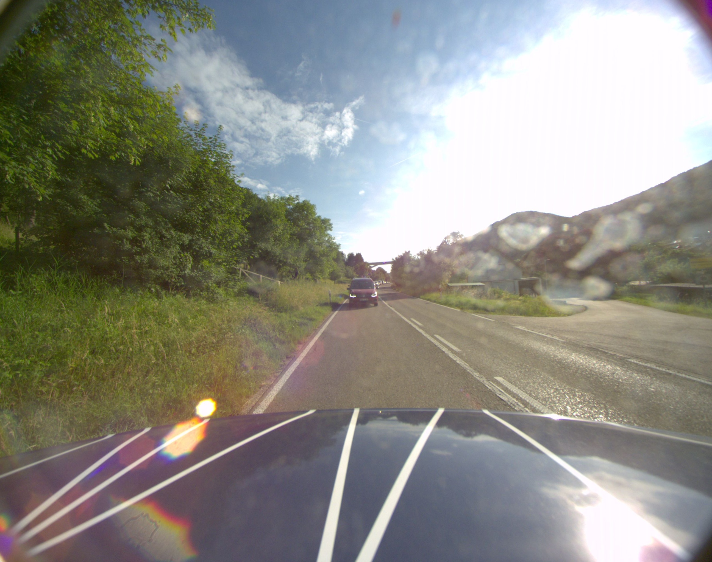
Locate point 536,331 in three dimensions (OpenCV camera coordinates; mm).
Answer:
(5438, 1437, 7613)

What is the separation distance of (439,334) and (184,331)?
6725 mm

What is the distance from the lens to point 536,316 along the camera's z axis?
1126 centimetres

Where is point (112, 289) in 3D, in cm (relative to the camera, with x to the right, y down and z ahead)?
(-622, 14, 635)

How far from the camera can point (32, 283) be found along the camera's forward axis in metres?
5.03

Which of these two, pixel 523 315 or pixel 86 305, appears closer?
pixel 86 305

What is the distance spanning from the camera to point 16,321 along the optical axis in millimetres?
4020

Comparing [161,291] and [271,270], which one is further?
[271,270]

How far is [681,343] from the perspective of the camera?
20.8 feet

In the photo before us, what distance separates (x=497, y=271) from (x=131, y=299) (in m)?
46.9

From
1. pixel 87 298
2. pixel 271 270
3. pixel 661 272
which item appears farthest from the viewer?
pixel 661 272

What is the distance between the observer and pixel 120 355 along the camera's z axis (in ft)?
14.3

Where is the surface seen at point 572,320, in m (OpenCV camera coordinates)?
(9.06, 1.55, 10.53)

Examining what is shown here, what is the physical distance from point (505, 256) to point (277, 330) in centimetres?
4422

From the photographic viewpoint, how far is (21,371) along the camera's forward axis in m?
3.37

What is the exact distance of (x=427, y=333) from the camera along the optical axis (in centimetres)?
760

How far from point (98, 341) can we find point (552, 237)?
55.8 meters

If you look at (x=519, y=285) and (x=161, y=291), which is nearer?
(x=161, y=291)

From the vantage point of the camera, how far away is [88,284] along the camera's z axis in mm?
5888

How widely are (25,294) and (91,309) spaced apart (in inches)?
47.4

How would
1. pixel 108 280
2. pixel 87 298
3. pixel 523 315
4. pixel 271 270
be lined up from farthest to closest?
1. pixel 271 270
2. pixel 523 315
3. pixel 108 280
4. pixel 87 298

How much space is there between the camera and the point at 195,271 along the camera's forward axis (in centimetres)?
973

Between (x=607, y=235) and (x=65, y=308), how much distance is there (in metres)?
54.7
